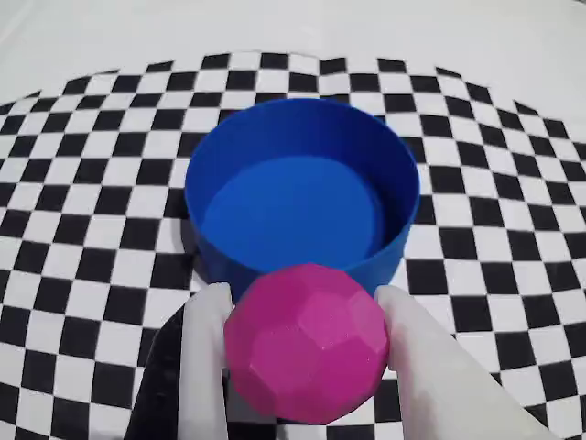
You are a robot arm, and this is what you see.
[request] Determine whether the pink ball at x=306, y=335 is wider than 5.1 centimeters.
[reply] no
